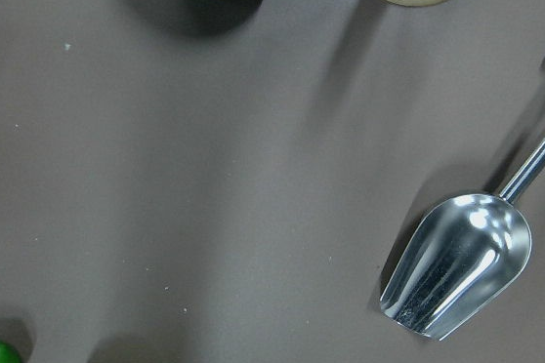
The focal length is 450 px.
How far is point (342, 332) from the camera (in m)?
0.43
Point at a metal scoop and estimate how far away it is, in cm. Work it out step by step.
Location: (468, 249)
Edge pixels: (469, 194), (526, 262)
Span in the image = sqrt((526 - 469)^2 + (262 - 194)^2) = 89 px
Physical span: about 7.8 cm
Depth = focal length * physical span / span in the image = 450 * 7.8 / 89 = 39.4 cm
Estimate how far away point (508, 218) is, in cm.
38.0
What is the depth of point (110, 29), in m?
0.40
